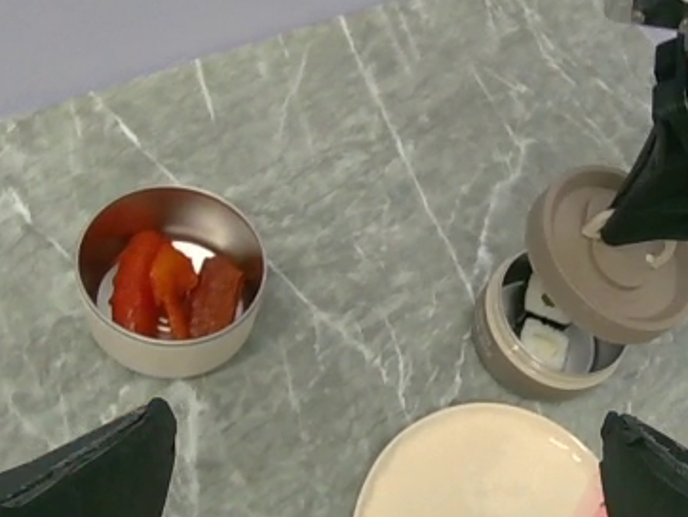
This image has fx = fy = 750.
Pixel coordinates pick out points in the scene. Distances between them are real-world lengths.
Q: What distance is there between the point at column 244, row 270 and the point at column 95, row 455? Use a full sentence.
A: The vector from the point at column 244, row 270 to the point at column 95, row 455 has a length of 399 millimetres.
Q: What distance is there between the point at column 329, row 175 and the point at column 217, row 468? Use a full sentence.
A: The vector from the point at column 329, row 175 to the point at column 217, row 468 has a length of 258 millimetres.
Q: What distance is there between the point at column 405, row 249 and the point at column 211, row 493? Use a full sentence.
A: The vector from the point at column 405, row 249 to the point at column 211, row 493 has a length of 244 millimetres.
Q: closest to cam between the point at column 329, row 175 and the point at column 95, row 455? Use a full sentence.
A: Weighing the point at column 329, row 175 against the point at column 95, row 455 for camera distance, the nearer is the point at column 95, row 455.
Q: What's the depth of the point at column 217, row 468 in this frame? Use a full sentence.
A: The point at column 217, row 468 has a depth from the camera of 481 millimetres.
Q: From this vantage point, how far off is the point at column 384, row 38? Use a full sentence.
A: The z-distance from the camera to the point at column 384, row 38 is 721 millimetres.
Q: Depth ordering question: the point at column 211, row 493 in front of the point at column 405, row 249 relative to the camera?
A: Yes
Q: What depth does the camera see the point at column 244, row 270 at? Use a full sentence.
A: In this image, the depth of the point at column 244, row 270 is roughly 513 millimetres.
